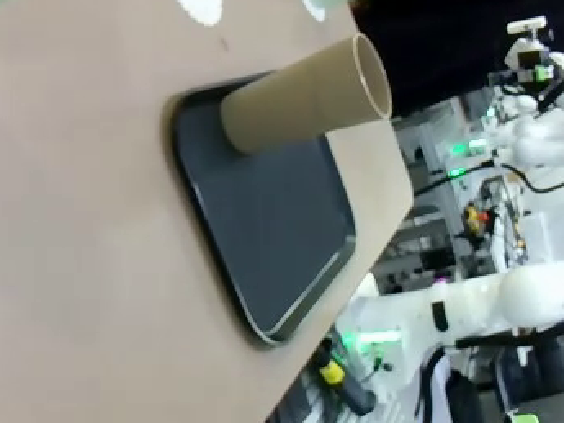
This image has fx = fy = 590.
Operator: How far away does pixel (151, 384) sit from the point where this was shot? Give it in metres.
Robot: About 0.420 meters
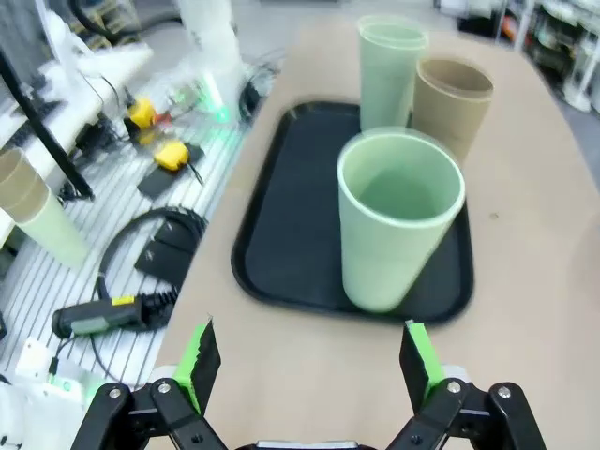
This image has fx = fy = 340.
Operator: How far away does pixel (32, 83) sit from the point where this was shot? Give it in metres.
Robot: About 0.884 meters
